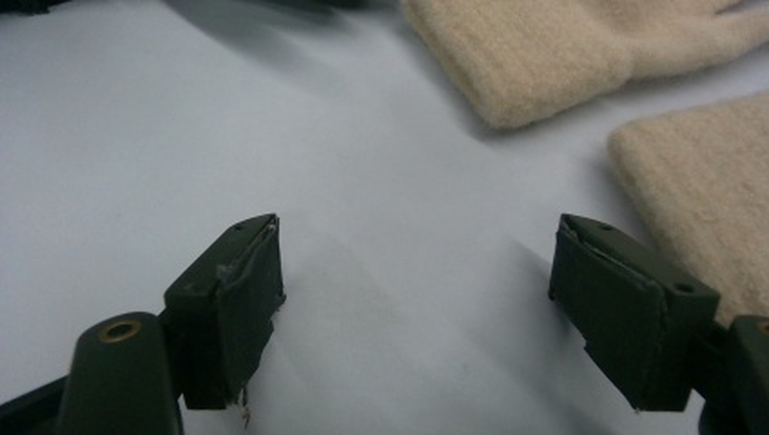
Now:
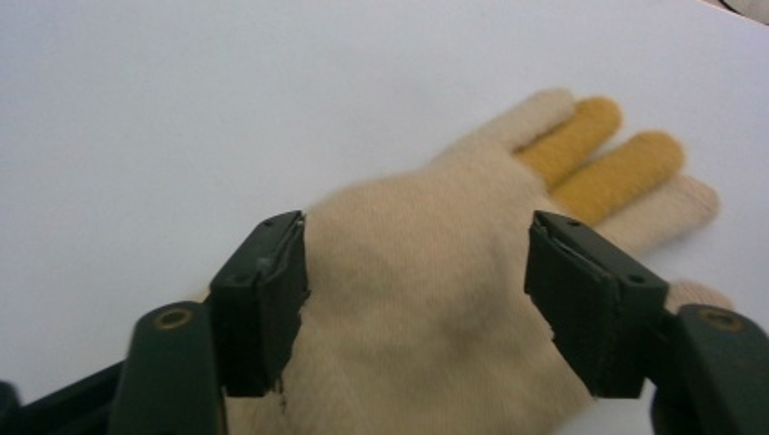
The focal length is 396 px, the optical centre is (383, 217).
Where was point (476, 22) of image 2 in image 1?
out of view
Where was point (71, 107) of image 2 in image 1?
out of view
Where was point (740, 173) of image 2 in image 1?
out of view
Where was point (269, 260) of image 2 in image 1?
on the gripper
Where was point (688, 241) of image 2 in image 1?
out of view
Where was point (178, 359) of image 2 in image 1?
on the gripper
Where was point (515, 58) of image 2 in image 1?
out of view
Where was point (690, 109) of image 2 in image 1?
out of view
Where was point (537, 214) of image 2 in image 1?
on the gripper
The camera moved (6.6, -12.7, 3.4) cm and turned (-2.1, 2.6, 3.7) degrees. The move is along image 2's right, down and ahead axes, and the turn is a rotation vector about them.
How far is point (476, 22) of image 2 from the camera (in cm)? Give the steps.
Same point in image 1: out of view, so can't triangulate
Estimated depth ≈ 20.4 cm
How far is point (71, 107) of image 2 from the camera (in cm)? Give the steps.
Same point in image 1: out of view, so can't triangulate
Estimated depth ≈ 17.2 cm
